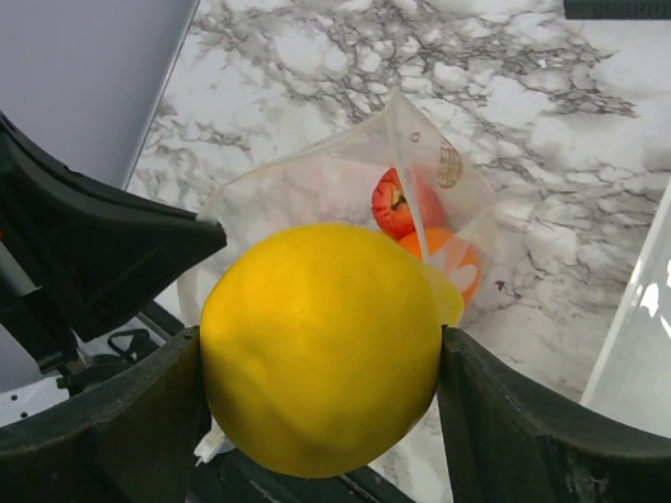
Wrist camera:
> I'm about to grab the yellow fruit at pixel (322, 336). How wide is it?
6.2 cm.
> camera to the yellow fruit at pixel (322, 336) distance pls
11.5 cm.
